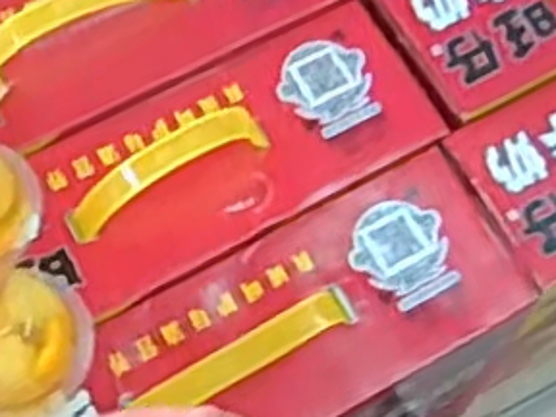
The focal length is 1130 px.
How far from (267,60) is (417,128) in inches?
3.31

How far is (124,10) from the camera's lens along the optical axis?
0.577 m

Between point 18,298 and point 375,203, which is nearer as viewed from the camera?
point 18,298

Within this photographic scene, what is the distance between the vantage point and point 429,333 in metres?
0.523

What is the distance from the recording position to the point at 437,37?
58.3 cm

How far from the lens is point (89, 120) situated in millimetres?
562

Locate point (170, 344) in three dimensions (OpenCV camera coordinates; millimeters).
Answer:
(-49, 62, 522)

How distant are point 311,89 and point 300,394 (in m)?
0.158

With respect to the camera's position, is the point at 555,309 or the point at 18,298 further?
the point at 555,309

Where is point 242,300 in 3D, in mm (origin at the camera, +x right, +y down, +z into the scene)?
(-17, 43, 532)

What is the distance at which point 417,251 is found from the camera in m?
0.538

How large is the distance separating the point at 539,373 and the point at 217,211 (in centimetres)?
27.7

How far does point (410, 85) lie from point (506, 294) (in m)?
0.118

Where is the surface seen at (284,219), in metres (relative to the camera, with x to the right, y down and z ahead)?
(0.003, 0.005, 0.545)

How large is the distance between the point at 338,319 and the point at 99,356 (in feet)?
0.362

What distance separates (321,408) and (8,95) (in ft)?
0.716

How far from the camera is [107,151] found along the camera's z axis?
21.87 inches

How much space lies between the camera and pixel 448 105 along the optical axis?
0.569m

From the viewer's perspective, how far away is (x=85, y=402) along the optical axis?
51.3 centimetres

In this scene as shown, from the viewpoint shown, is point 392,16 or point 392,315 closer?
point 392,315

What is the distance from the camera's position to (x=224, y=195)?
21.50 inches
